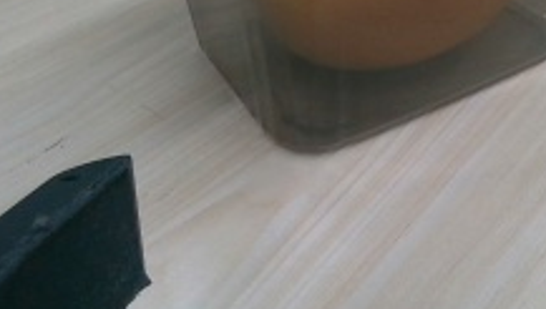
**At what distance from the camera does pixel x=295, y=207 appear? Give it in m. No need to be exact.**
0.23 meters

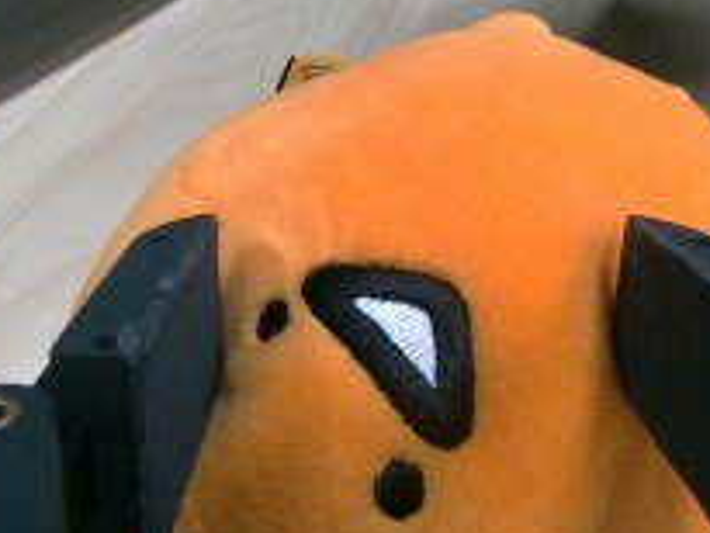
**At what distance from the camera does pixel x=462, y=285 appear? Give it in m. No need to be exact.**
0.10 meters

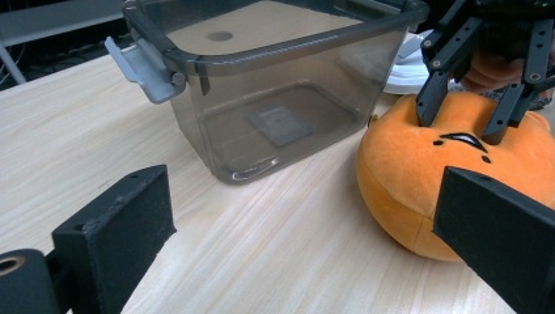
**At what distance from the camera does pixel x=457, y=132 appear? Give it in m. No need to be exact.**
0.18 meters

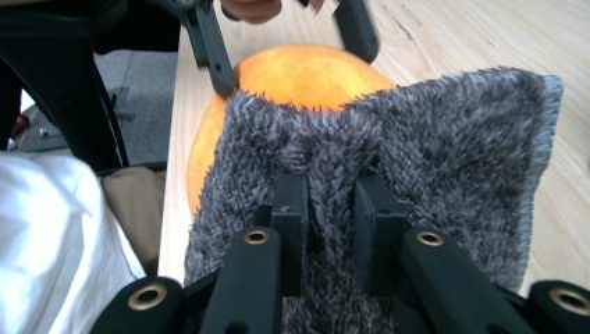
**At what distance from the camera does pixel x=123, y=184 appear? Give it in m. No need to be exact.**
0.32 meters

